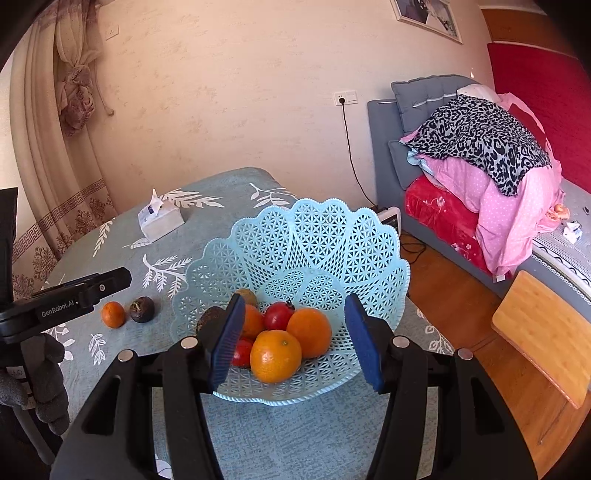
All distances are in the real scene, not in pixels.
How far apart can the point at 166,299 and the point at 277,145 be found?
116.1 centimetres

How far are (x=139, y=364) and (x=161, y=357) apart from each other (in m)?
0.010

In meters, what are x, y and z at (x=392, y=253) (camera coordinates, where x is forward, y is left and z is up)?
(0.175, -0.082, -0.009)

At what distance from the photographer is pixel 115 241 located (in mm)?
465

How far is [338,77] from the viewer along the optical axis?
113.3 cm

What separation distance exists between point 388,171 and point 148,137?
58.53 inches

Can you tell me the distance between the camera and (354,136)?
1.356m

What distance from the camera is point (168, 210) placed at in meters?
0.426

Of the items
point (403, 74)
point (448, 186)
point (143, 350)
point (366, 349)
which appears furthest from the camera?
point (403, 74)

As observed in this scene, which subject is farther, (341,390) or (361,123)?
(361,123)

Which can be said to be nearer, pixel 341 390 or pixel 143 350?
pixel 341 390

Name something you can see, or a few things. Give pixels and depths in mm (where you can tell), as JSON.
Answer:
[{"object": "wooden floor", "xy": [454, 295], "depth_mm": 950}, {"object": "wooden stool", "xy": [546, 332]}, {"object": "light blue lattice basket", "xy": [321, 240], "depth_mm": 256}, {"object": "red tomato", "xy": [277, 315], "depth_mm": 188}]

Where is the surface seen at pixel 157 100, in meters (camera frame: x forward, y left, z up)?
(0.876, 0.715, 0.753)

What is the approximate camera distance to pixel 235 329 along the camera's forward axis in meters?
0.097

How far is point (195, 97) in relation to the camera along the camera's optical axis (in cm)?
94.9

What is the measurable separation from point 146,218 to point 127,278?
312 mm

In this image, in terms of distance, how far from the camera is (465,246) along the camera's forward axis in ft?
3.070

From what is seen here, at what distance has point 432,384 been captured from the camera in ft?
0.198
